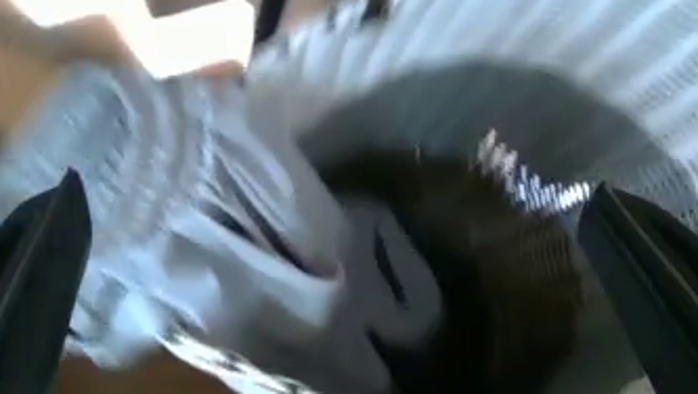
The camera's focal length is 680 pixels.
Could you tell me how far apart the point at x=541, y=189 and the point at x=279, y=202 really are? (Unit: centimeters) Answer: 44.0 cm
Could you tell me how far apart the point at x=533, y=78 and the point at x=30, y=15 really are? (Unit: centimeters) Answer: 56.9 cm
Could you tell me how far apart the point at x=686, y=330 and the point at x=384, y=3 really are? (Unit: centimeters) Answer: 34.3 cm
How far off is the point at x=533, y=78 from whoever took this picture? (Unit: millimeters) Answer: 652 mm
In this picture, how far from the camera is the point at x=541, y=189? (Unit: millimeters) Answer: 717 mm
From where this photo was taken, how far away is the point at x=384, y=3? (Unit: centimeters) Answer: 44.0 cm
